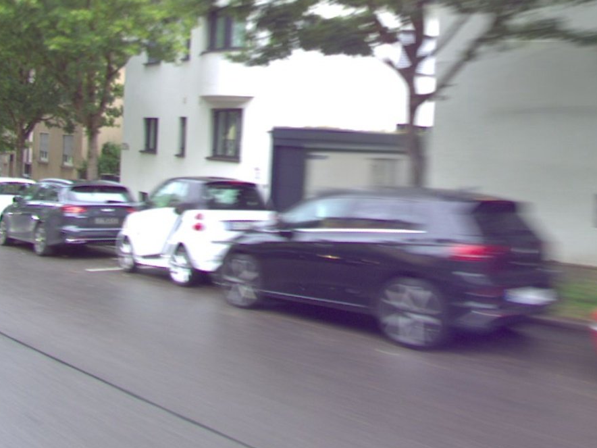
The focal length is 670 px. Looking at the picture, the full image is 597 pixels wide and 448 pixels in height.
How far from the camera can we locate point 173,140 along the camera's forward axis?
22.5 m

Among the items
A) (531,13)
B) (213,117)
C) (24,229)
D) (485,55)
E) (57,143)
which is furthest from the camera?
(57,143)

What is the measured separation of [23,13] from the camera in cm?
1482

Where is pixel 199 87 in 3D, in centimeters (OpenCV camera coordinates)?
(-289, -391, 2007)

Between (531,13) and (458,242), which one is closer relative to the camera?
(458,242)

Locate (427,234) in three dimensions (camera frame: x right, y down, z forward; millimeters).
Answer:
(1211, 98, 6228)

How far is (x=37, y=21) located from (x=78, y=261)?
5.35m

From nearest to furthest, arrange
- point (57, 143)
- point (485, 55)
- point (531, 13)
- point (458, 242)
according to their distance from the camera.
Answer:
1. point (458, 242)
2. point (531, 13)
3. point (485, 55)
4. point (57, 143)

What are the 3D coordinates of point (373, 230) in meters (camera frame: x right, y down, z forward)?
(0.74, 0.06, 6.53)

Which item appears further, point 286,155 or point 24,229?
point 286,155

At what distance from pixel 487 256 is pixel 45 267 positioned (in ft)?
27.4

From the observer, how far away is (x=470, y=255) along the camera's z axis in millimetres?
5687

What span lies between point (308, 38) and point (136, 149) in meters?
15.7

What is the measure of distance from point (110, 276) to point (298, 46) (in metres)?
4.60

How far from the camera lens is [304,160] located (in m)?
17.4

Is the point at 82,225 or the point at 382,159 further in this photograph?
the point at 382,159

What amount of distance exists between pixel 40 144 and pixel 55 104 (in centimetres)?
1586

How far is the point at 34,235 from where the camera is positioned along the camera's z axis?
1379 cm

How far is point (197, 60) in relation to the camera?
69.5ft

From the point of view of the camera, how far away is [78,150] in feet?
104

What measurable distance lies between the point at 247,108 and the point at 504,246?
13.8m

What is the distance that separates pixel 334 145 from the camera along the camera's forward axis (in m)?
16.5

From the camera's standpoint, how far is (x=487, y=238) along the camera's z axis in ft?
18.7
